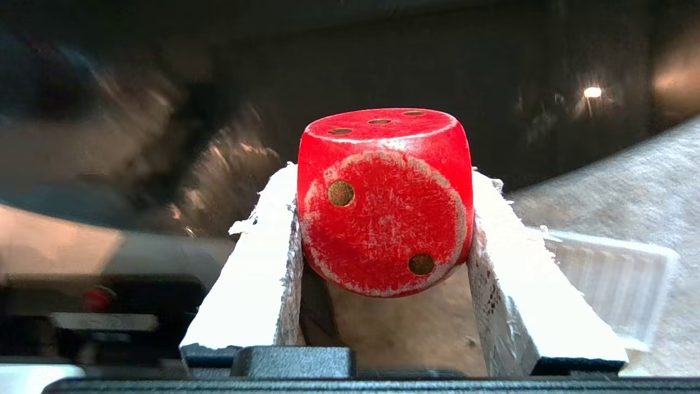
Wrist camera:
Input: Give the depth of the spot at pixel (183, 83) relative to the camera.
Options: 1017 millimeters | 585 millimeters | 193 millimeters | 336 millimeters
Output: 193 millimeters
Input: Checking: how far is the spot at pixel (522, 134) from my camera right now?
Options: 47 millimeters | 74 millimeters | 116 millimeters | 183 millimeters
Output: 183 millimeters
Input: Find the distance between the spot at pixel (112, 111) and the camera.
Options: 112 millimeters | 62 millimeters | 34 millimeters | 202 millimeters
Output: 202 millimeters
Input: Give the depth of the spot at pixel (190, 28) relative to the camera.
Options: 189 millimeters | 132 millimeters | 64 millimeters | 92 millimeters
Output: 189 millimeters
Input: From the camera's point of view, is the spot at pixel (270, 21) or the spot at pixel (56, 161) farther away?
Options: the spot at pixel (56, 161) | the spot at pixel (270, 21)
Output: the spot at pixel (56, 161)
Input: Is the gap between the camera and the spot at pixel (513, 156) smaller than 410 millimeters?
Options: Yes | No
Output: Yes
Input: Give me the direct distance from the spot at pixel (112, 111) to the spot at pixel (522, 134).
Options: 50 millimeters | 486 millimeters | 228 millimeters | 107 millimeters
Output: 228 millimeters
